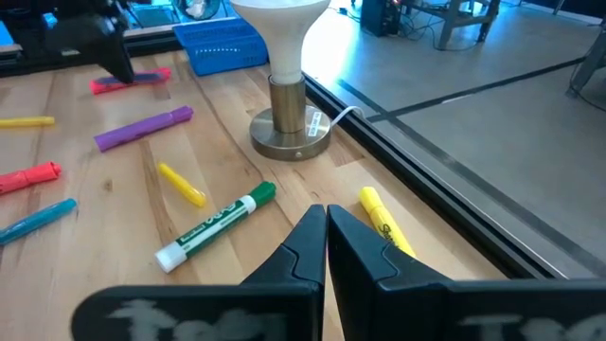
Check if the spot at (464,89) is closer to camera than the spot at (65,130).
No

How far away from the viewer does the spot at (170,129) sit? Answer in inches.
15.7 inches

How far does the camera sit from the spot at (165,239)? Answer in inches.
10.6 inches

